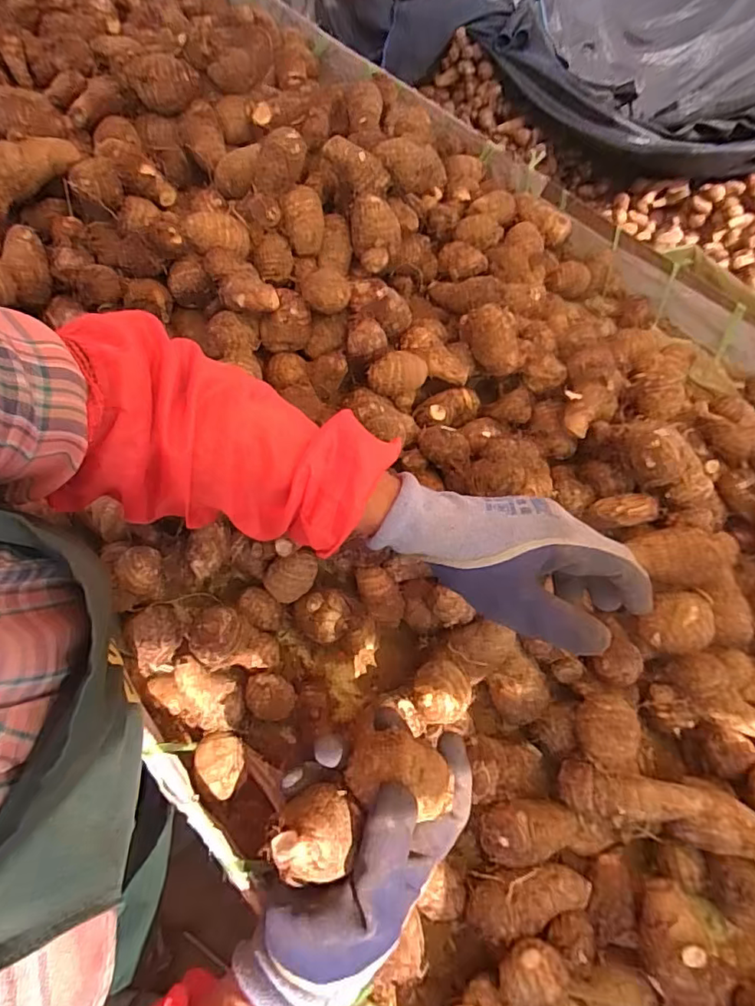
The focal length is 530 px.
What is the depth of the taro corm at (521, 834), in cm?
42.1
